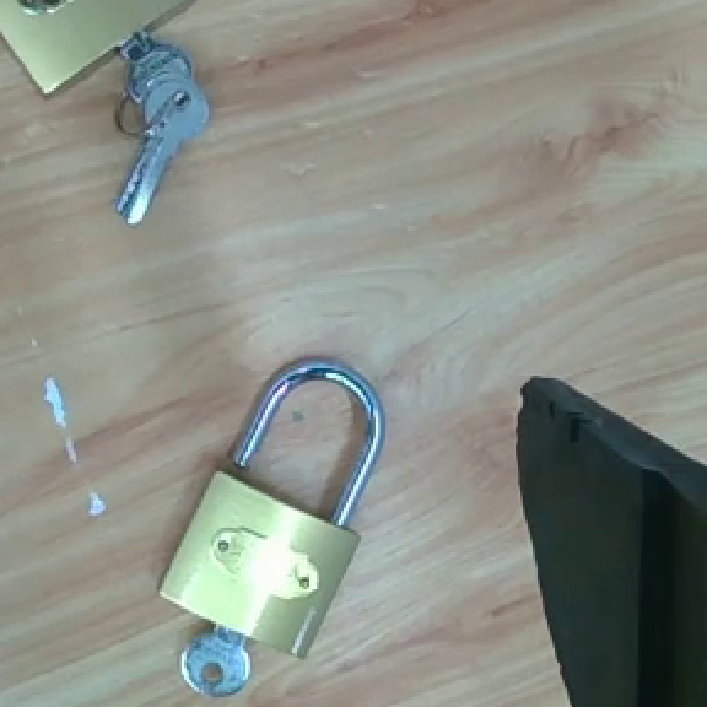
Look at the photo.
[INFO] the brass padlock at pixel 256,570 measured width: 0.046 m
[INFO] est. length of the brass padlock at pixel 256,570: 0.103 m
[INFO] estimated 3D distance, the brass padlock at pixel 256,570 to the key at pixel 177,104: 0.136 m
[INFO] depth at the key at pixel 177,104: 0.308 m
